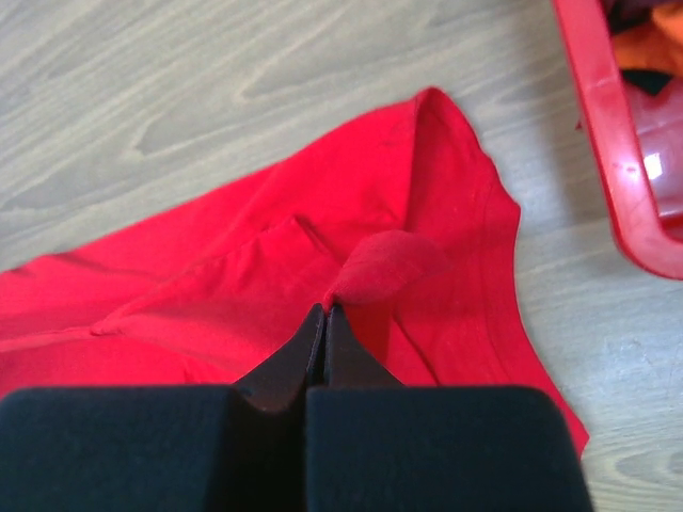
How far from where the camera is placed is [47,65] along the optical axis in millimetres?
370

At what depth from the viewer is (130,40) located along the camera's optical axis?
13.07 inches

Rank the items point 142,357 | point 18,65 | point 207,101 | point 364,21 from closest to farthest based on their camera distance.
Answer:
point 364,21 → point 207,101 → point 142,357 → point 18,65

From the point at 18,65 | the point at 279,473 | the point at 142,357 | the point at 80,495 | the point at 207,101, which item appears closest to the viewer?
the point at 80,495

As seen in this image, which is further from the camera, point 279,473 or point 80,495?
point 279,473

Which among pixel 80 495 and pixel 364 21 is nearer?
pixel 80 495

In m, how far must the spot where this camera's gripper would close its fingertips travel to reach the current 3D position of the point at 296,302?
0.14

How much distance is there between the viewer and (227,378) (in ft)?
1.03

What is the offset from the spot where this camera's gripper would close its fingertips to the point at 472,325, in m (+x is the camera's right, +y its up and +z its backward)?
(0.081, -0.020, -0.096)

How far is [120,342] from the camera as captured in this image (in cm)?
35.7

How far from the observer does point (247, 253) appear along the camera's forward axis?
0.964 feet

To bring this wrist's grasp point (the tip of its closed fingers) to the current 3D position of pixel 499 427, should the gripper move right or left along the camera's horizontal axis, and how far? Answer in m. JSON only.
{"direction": "right", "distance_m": 0.018}

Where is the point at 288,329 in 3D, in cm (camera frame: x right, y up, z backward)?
(-3.8, -4.8, -28.2)

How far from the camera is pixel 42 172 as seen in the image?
0.38m

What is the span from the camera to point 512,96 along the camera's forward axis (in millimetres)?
232

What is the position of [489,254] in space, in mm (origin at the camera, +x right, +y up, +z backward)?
(83, 2, -239)

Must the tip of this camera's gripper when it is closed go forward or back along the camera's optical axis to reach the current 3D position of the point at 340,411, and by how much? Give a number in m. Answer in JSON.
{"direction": "back", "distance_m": 0.116}

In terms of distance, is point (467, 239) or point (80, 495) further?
point (467, 239)

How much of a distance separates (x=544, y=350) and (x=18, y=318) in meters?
0.45

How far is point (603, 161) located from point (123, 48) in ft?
1.17

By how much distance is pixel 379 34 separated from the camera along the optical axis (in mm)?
257

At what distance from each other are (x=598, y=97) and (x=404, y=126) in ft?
0.36

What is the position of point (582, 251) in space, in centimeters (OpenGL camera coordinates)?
(12.8, 0.4, -22.4)

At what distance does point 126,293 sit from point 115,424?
0.35 meters

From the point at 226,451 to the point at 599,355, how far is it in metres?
0.24

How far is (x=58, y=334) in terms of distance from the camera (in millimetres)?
374
